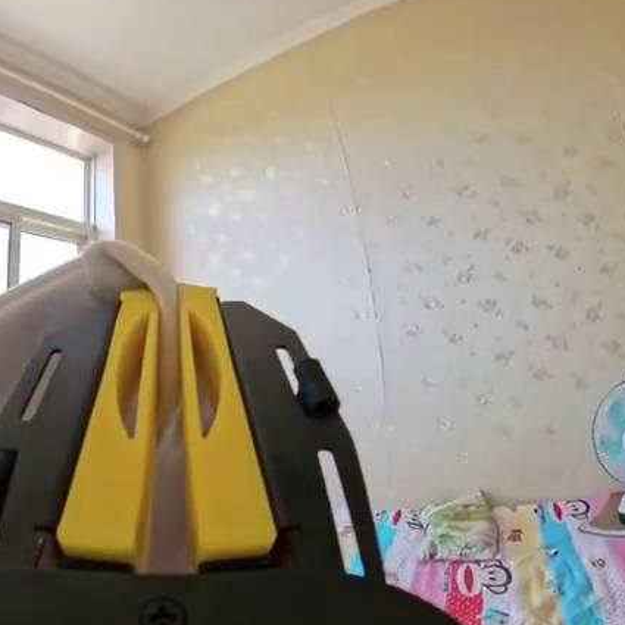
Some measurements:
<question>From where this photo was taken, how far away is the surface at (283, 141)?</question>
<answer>1.983 metres</answer>
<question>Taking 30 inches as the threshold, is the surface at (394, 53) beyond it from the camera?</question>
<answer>Yes</answer>
